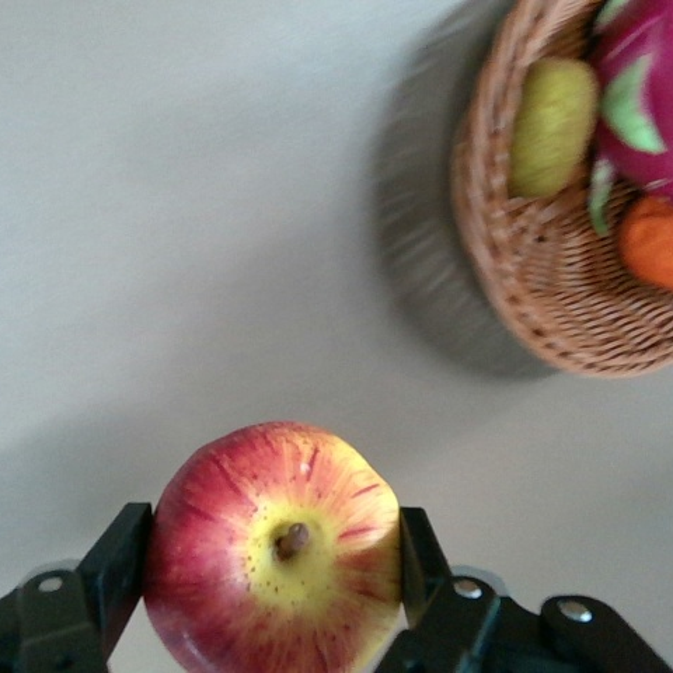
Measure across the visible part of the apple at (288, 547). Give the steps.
True span ≈ 6.2 cm
Opposite edges: (149, 547), (398, 547)
Apparent span = 398 - 149 = 249 px
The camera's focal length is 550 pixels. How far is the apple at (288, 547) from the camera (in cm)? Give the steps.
Depth = focal length · true span / apparent span = 550 · 6.2 / 249 = 13.7 cm
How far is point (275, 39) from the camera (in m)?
0.27
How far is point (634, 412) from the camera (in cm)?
42.4
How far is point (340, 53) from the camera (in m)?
0.29
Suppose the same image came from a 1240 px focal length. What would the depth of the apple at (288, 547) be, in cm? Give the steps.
Depth = focal length · true span / apparent span = 1240 · 6.2 / 249 = 30.9 cm
